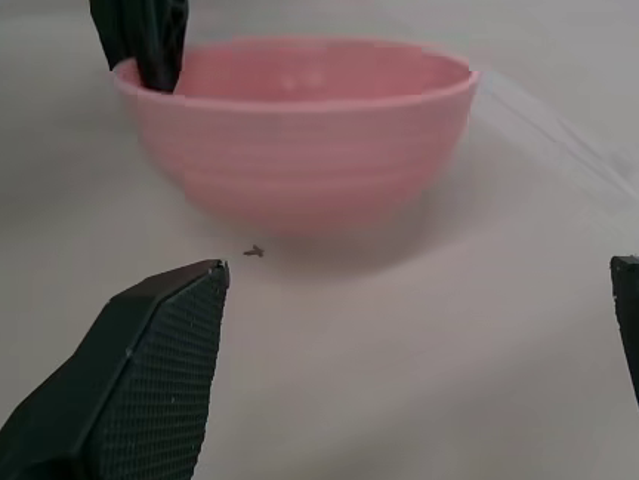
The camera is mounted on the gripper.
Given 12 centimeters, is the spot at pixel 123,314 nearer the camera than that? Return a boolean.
True
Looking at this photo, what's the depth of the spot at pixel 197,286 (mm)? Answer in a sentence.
The camera is separated from the spot at pixel 197,286 by 89 millimeters.
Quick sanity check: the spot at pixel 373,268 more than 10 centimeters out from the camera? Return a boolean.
True
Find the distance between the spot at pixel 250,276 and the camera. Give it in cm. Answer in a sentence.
The distance from the camera to the spot at pixel 250,276 is 24.0 centimeters.
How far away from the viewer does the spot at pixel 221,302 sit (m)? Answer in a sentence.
Measured from the camera, the spot at pixel 221,302 is 0.101 meters away.
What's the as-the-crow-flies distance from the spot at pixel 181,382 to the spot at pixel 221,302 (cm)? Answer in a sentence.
The real-world distance between the spot at pixel 181,382 and the spot at pixel 221,302 is approximately 2.2 centimeters.
